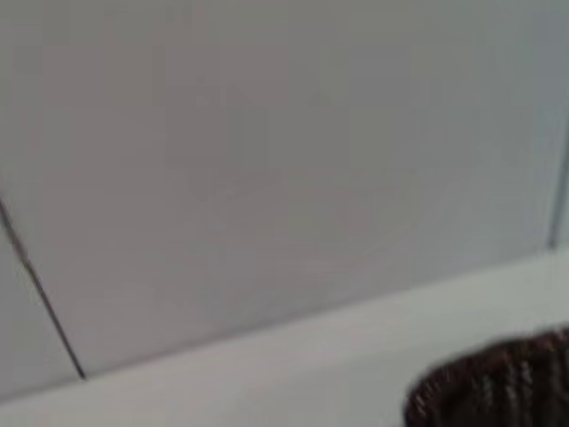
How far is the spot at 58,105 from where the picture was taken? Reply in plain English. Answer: It's 0.340 m away.
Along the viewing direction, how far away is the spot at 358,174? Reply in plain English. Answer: It's about 0.427 m away.
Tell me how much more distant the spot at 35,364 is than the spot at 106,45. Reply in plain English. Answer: Close to 0.118 m.
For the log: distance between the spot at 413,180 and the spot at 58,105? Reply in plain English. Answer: Straight line: 0.257 m.
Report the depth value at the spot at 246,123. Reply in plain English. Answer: Roughly 0.380 m from the viewpoint.
